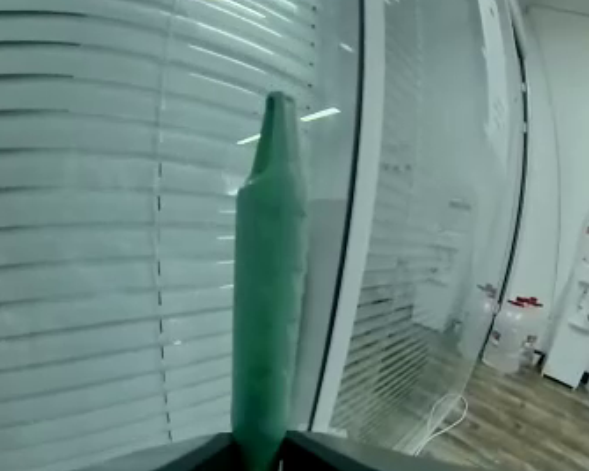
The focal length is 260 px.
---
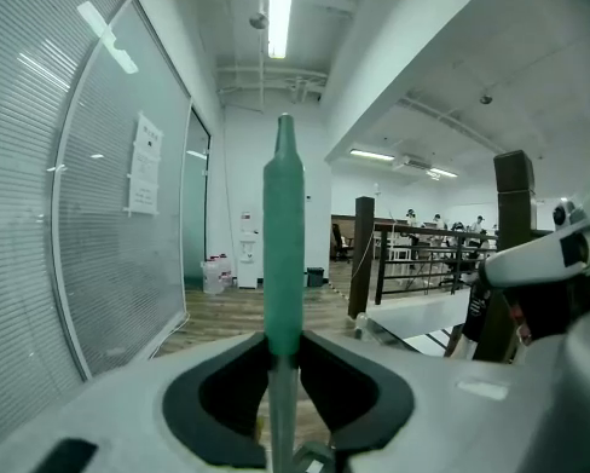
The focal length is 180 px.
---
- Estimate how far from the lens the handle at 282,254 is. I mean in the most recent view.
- 0.091 m or so.
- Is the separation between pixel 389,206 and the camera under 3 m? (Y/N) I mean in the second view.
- N
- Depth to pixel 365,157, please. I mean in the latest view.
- The camera is 4.920 m from pixel 365,157.
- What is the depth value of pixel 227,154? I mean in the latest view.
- It's 2.796 m away.
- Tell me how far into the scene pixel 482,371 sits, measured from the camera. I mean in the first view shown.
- It's roughly 1.499 m from the lens.
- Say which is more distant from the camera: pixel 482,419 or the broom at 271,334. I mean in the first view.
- The farther one is pixel 482,419.
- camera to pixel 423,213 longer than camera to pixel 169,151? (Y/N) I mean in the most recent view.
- Y
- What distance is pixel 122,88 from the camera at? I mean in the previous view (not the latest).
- Maybe 0.148 m.
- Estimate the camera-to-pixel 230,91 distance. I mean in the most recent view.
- Depth: 2.454 m.
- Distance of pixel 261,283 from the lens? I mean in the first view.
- The depth is 0.088 m.
